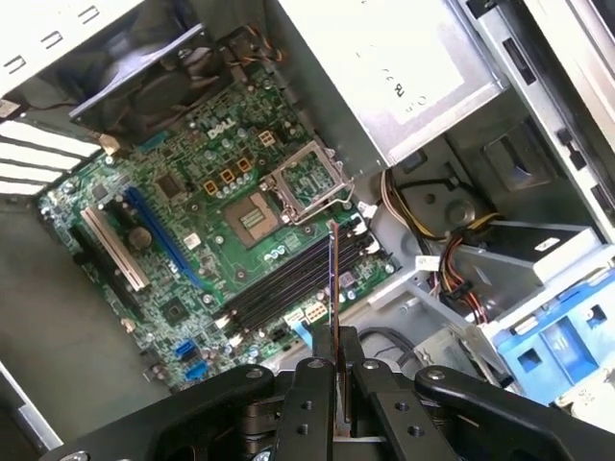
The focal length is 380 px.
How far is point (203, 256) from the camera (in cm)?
35.2
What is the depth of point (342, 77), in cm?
20.5
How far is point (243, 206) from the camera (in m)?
0.347
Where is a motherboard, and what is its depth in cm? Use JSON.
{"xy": [197, 230], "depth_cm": 35.0}
